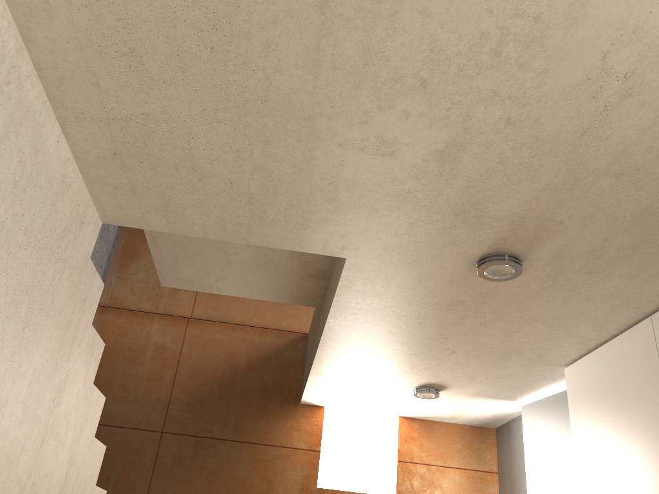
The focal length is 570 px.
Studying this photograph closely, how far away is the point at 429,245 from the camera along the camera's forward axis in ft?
7.25

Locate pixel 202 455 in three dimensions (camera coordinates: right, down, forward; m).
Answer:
(-0.95, 1.56, 4.26)

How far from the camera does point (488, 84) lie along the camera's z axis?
1474mm

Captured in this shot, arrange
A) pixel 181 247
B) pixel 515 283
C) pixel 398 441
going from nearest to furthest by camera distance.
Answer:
pixel 515 283 → pixel 181 247 → pixel 398 441

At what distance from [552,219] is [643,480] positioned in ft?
4.24

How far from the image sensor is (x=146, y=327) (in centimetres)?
468

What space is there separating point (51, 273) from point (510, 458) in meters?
3.61

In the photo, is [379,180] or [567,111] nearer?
[567,111]

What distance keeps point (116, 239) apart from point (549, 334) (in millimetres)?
3782

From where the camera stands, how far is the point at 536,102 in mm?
1512

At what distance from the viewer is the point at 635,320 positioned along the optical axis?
2618mm

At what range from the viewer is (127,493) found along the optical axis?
13.4 ft

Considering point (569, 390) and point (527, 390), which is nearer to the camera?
point (569, 390)

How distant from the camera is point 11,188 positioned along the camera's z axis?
1.55 meters

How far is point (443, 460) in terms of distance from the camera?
4.46 m

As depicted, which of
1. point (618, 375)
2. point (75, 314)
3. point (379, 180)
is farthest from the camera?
point (618, 375)

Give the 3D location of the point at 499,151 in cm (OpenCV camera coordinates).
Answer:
(51, -28, 170)

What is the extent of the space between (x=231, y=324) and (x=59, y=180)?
306 cm

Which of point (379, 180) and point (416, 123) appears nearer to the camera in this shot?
point (416, 123)

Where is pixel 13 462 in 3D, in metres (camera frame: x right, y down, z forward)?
(-1.00, 0.68, 1.80)

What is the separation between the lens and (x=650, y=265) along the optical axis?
2184 mm

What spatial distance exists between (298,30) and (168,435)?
12.1 feet

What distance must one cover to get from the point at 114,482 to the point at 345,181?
3332 millimetres
